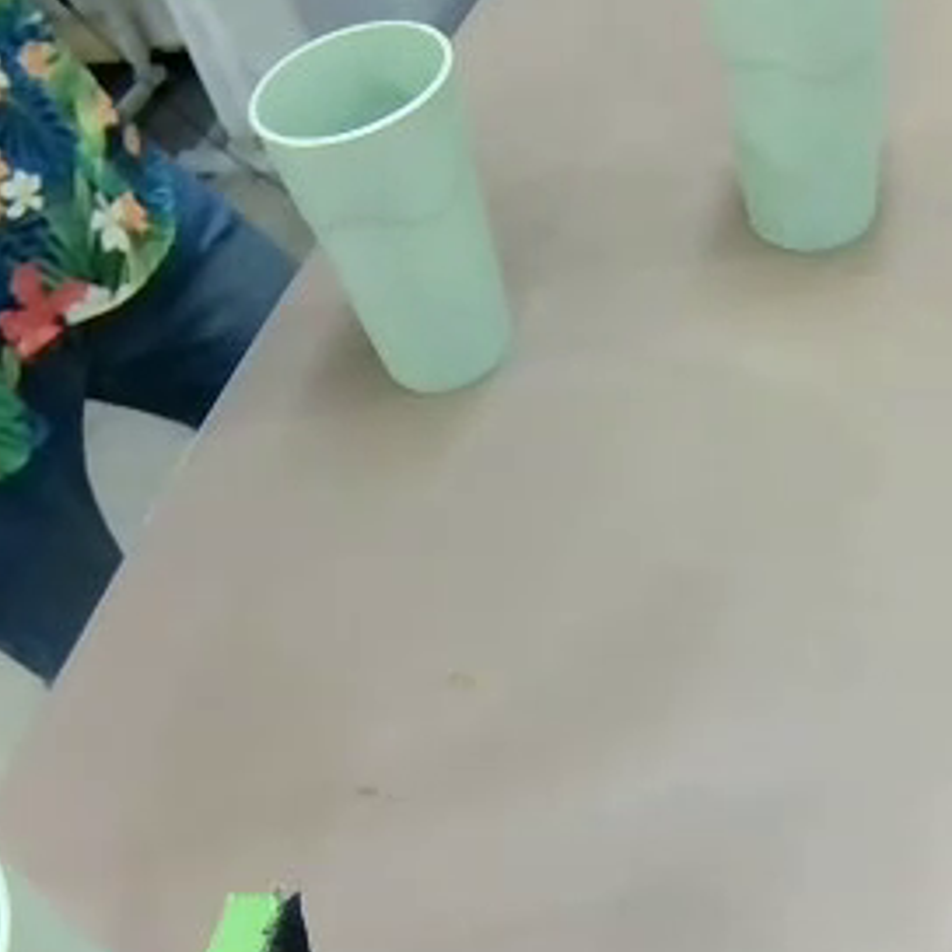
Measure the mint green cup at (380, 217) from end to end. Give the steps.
Actual span: about 17.1 cm
Edge pixels: (341, 33), (417, 389)
Span in pixels = sqrt((417 - 341)^2 + (389 - 33)^2) = 364 px
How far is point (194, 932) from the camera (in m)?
0.459
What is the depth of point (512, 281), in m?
0.646
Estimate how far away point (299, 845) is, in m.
0.474
